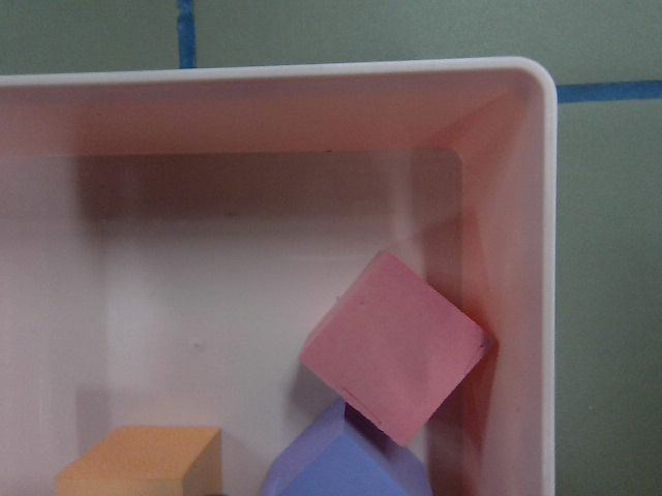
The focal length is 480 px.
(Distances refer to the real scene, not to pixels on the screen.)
[INFO] the point at (206, 78) to the point at (178, 271) dist: 136 mm
[INFO] depth at the point at (206, 78): 174 mm
[INFO] lens-to-point at (449, 239) distance: 268 mm
[INFO] true distance the point at (70, 141) to the point at (390, 450): 233 mm
